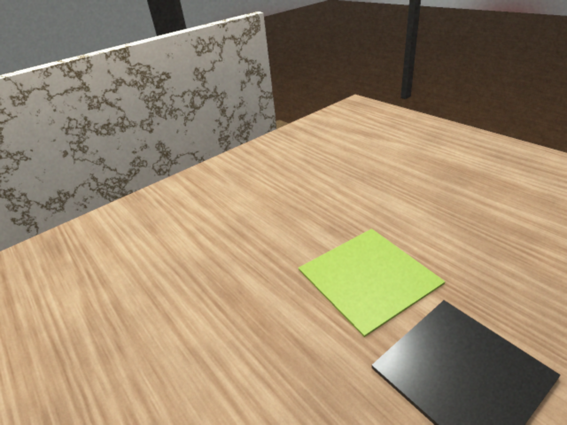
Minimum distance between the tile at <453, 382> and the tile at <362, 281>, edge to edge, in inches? 0.4
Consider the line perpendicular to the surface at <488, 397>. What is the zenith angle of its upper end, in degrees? 0
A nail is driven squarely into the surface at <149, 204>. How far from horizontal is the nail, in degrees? 90
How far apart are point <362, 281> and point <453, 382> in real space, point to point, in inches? 3.7
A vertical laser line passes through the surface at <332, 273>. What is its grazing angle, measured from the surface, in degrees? 90
